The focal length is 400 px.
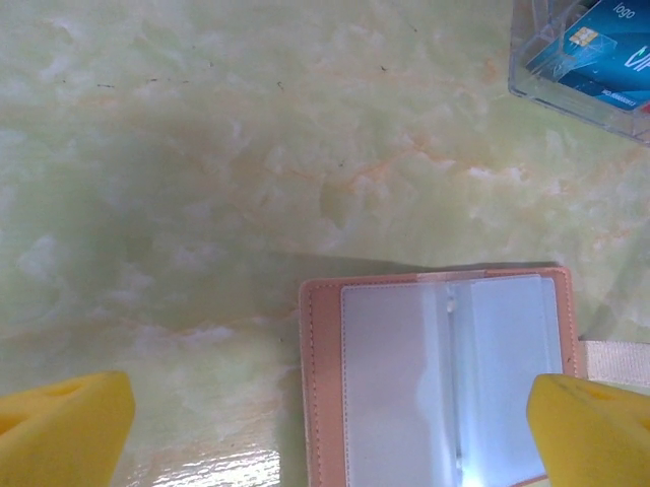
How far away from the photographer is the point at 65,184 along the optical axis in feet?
0.460

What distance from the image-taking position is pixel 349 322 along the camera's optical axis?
0.173m

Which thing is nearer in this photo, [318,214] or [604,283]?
[318,214]

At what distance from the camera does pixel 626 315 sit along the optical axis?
0.771ft

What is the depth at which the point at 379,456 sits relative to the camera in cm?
17.3

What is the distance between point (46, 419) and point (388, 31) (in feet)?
0.653

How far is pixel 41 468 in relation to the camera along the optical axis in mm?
65

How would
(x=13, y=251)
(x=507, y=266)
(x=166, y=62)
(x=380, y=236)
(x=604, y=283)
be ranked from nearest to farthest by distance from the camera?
1. (x=13, y=251)
2. (x=166, y=62)
3. (x=380, y=236)
4. (x=507, y=266)
5. (x=604, y=283)

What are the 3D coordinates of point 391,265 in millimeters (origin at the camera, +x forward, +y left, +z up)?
(183, -30, -10)

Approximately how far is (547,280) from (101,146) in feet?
0.719

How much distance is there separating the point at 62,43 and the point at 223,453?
16.3 centimetres

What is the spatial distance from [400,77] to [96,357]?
17.7 cm

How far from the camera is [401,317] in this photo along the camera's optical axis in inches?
7.18

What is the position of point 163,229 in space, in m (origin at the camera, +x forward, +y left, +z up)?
(0.150, 0.061, 0.005)

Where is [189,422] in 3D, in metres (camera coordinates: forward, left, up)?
(0.148, 0.051, -0.067)

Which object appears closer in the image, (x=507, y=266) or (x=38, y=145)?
(x=38, y=145)

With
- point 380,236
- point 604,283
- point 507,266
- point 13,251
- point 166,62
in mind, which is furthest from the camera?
point 604,283

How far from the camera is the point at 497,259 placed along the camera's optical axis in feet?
0.672

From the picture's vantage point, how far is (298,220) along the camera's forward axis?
0.555ft

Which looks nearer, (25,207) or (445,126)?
(25,207)

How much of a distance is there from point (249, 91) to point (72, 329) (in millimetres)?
113

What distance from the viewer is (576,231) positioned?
8.92 inches

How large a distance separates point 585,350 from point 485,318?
0.251 ft
